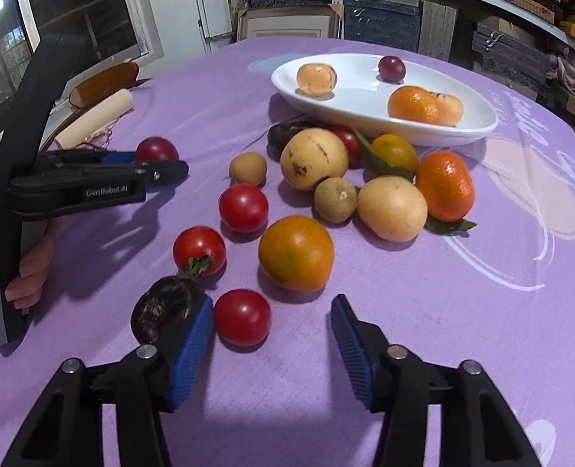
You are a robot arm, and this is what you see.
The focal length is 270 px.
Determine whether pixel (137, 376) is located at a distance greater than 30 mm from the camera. yes
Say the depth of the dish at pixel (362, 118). The depth of the dish at pixel (362, 118) is 175 mm.
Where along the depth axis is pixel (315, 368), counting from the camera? The z-distance from the camera to pixel (315, 368) is 116 mm.
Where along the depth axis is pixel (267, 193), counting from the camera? From where the picture was taken, pixel (267, 193) is about 193 mm away.
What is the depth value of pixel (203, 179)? The z-distance from the camera to pixel (203, 179) is 210 mm.
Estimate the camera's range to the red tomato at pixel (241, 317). From the viewpoint of this photo, the red tomato at pixel (241, 317) is 113 mm away.
